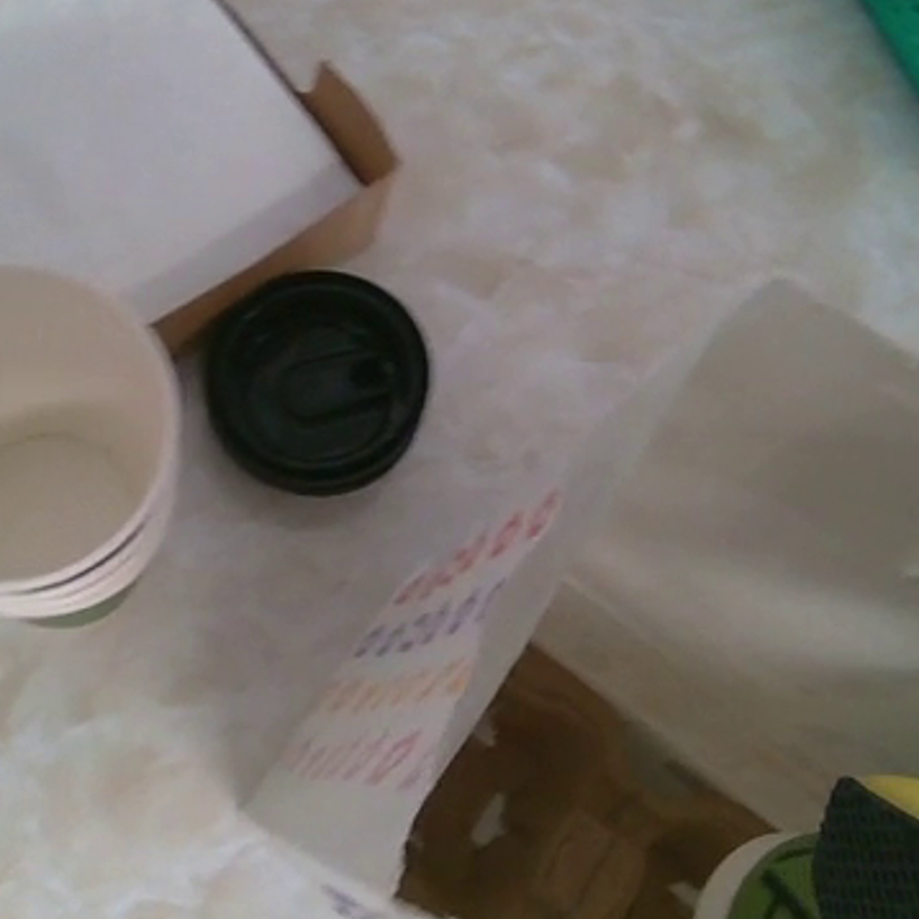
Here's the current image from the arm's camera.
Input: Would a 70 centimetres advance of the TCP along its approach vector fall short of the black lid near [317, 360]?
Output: Nope
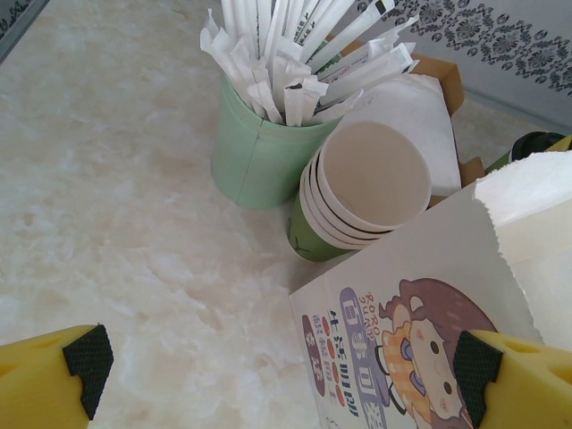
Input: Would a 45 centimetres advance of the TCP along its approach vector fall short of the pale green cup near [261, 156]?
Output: Nope
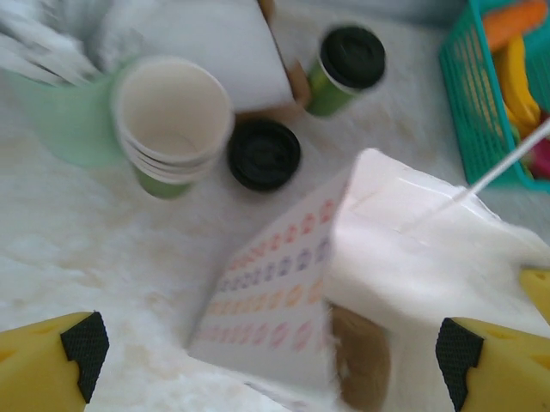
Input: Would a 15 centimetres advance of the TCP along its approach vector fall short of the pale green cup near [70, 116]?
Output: Yep
